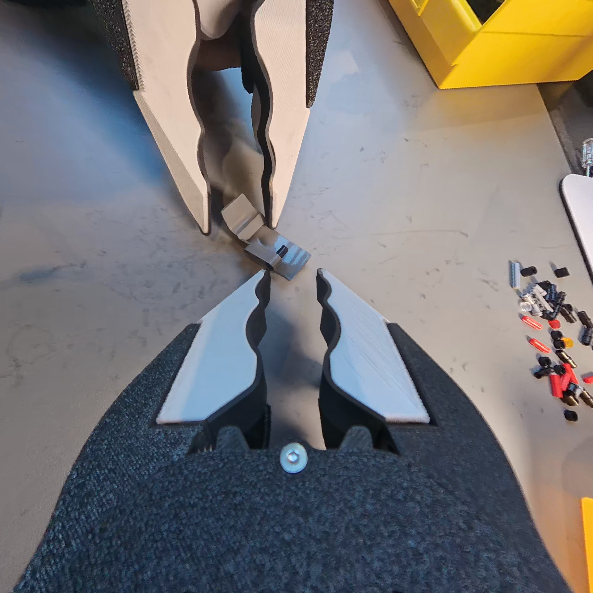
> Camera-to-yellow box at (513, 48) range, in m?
0.231 m
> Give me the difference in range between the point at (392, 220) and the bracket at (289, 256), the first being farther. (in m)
0.037 m
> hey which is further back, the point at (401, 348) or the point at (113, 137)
the point at (113, 137)
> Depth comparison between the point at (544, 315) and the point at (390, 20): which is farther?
the point at (390, 20)
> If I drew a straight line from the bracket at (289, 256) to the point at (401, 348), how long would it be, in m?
0.094 m
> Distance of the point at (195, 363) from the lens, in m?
0.078 m
